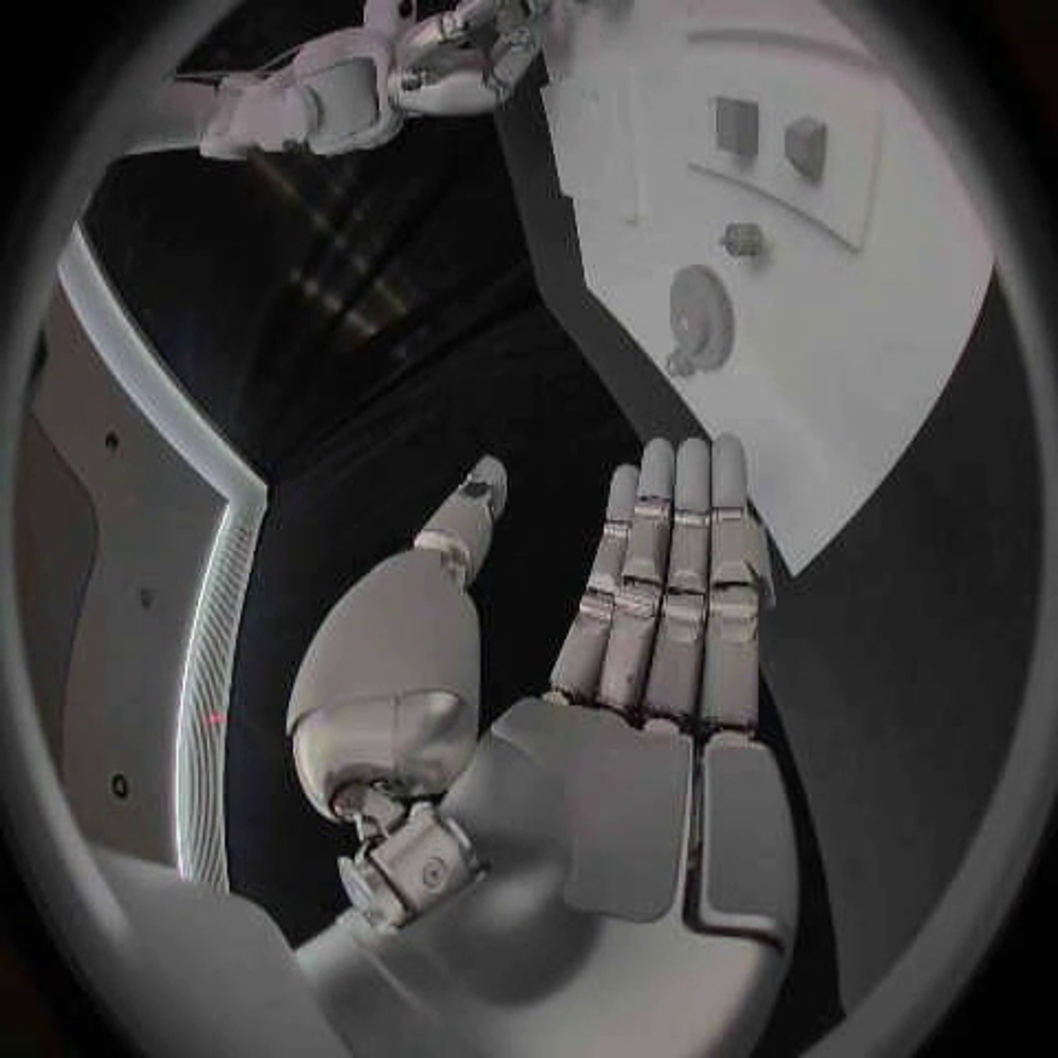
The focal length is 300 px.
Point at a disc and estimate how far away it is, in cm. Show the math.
Pixel: (702, 318)
Opposite edges: (698, 370), (704, 265)
Size in pixels = sqrt((704 - 698)**2 + (370 - 265)**2) = 105 px
True size ~ 5.9 cm
Distance from the camera = focal length * true size / size in pixels = 300 * 5.9 / 105 = 16.9 cm
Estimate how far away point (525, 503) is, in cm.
82.1
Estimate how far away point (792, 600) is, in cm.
19.4
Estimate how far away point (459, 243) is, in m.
0.875
